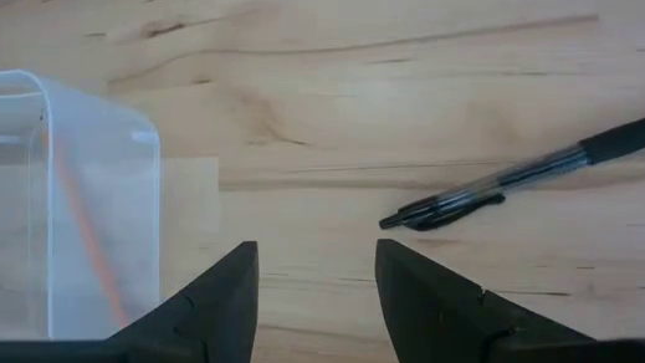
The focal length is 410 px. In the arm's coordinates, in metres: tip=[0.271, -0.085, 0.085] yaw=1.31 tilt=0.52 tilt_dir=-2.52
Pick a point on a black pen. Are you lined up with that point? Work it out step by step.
Black pen: at (431, 213)
Going straight down, the gripper lands at: (383, 216)
Offset right in the image ≈ 0.022 m
Offset up in the image ≈ 0.003 m
Image right, in the arm's axes = (cos(yaw), sin(yaw)) = (cos(1.31), sin(1.31)) = (0.258, 0.966)
Image up, in the arm's axes = (-sin(yaw), cos(yaw)) = (-0.966, 0.258)
Move = offset right × image right + offset up × image up = 0.022 × (0.258, 0.966) + 0.003 × (-0.966, 0.258) = (0.003, 0.022) m
Goal = tip + move = (0.271, -0.085) + (0.003, 0.022) = (0.274, -0.063) m
Length of the move = √(0.003² + 0.022²) = 0.022 m
Lined up (within 0.02 m)? 0.022 ≥ 0.02, so no
